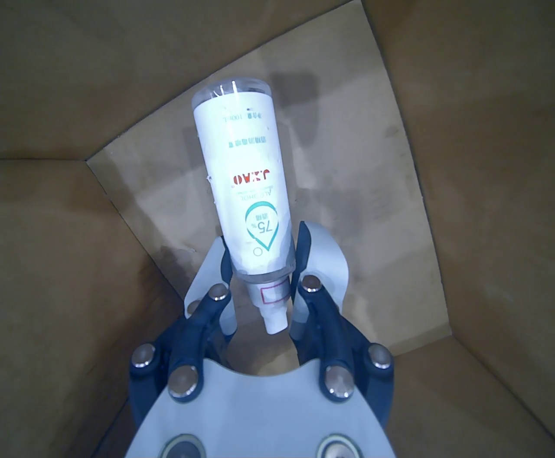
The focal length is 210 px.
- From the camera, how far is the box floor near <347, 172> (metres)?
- 0.149 metres
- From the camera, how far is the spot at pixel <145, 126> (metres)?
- 0.142 metres
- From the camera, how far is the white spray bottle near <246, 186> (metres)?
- 0.090 metres
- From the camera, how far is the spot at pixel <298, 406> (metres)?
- 0.052 metres
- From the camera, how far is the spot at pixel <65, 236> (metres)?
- 0.118 metres
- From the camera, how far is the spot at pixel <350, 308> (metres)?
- 0.186 metres
